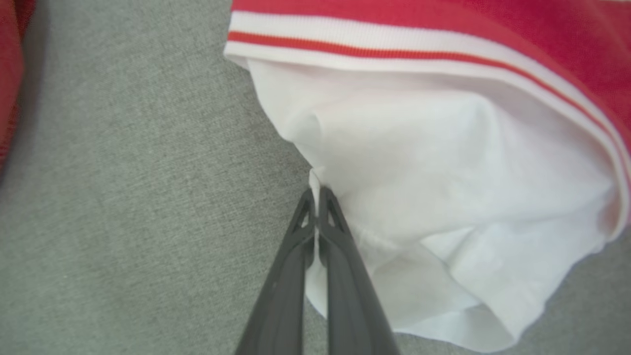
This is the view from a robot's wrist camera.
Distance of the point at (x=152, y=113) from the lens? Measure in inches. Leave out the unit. 3.9
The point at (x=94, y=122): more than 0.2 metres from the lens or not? Nope.
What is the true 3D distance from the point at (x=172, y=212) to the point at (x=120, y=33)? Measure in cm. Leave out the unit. 8.2
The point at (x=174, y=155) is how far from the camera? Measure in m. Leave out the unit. 0.097
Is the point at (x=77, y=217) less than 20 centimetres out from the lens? Yep.
